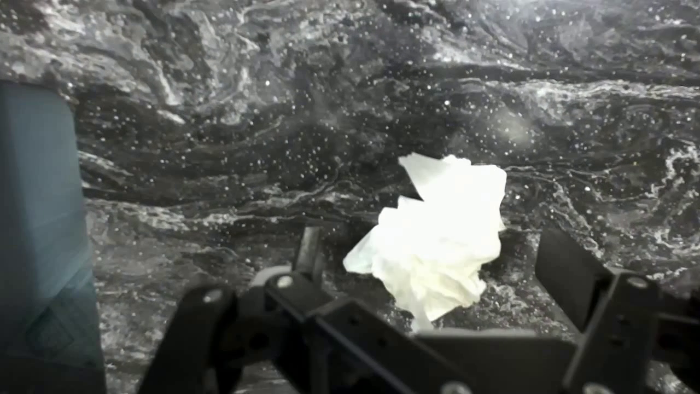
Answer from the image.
### please estimate depth for the paper at pixel <448, 225>
Answer in centimetres. Leave out the unit.
17.5

### Now find how far the paper at pixel <448, 225> is from the spot at pixel <658, 191>. Answer in centimetres. Leave out the unit.
10.3

### need distance the spot at pixel <54, 38> to the spot at pixel <200, 190>
Answer in centimetres. Leave out the unit.
9.1

### Which is closest to the camera between the spot at pixel <308, 100> and the spot at pixel <336, 345>?
spot at pixel <336, 345>

### Is the spot at pixel <200, 190> set back farther from the camera than the spot at pixel <641, 60>?
Yes

### Give the 3D distance separating the spot at pixel <249, 98> and the spot at pixel <308, 100>. Answer in centimetres. Leave out the unit.
2.7

### At what distance from the camera does the spot at pixel <249, 98> appear (centimetres)? Leave out the unit.
18.4

